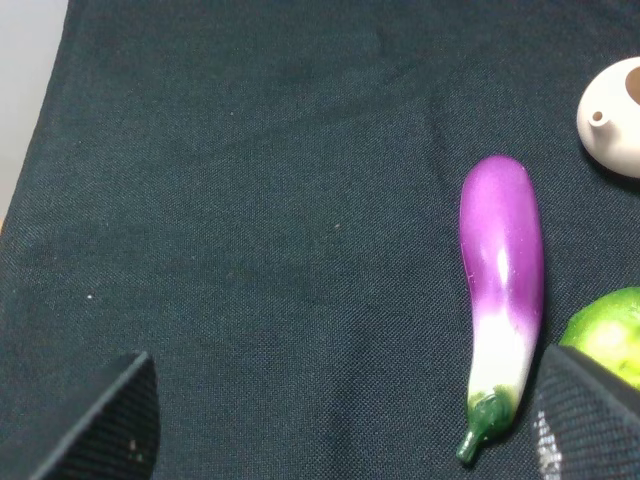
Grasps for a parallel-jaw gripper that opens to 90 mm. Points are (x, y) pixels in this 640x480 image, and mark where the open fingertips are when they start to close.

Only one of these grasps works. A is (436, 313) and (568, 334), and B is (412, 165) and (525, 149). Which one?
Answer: A

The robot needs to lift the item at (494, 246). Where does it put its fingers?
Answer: [[446, 293], [558, 304]]

